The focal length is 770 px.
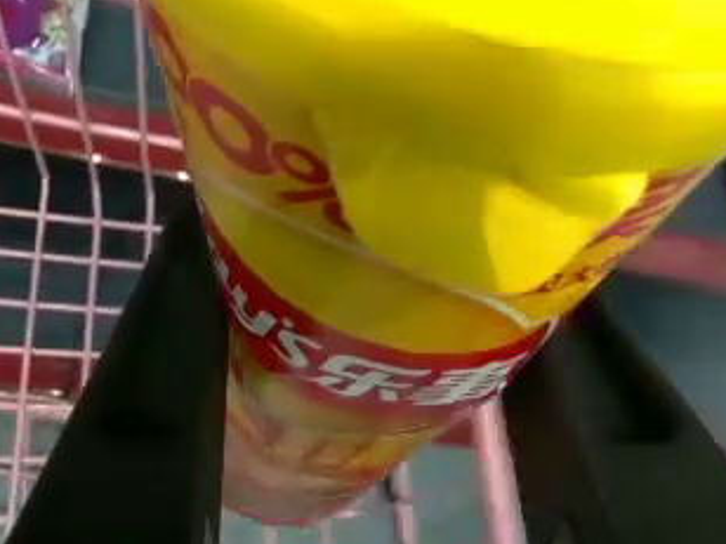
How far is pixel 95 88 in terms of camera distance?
1.612ft

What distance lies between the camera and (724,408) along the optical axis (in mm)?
1098

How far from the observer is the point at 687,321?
44.39 inches

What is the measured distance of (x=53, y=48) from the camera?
0.47m
